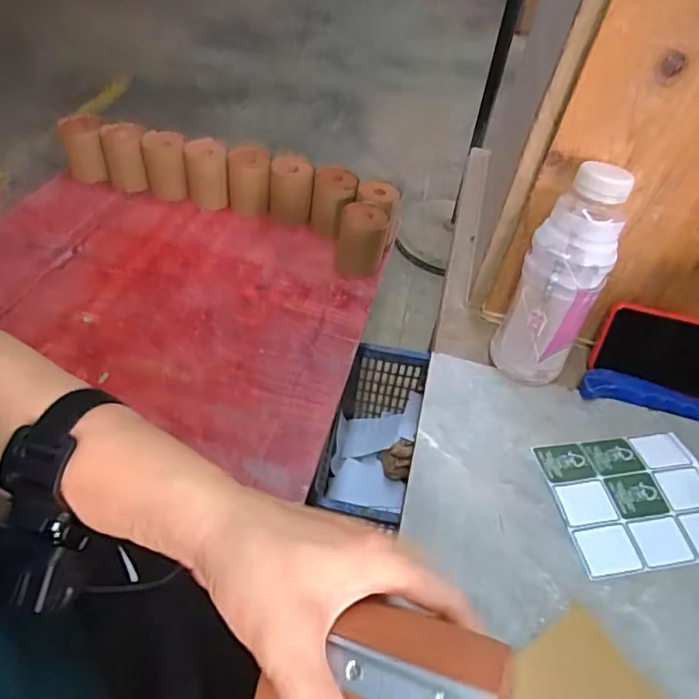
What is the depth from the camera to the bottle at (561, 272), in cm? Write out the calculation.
Edge pixels: (616, 165), (510, 377)
True size parallel to the image plane ≈ 19.9 cm
Size in pixels = √((616 − 510)² + (377 − 165)²) = 237 px
Focal length ≈ 520 px
Depth = focal length × true size / size in pixels = 520 × 19.9 / 237 = 43.7 cm
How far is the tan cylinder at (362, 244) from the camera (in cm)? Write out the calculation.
Edge pixels: (368, 202), (356, 277)
True size parallel to the image plane ≈ 13.8 cm
Size in pixels = √((368 − 356)² + (277 − 202)²) = 76 px
Depth = focal length × true size / size in pixels = 520 × 13.8 / 76 = 94.4 cm
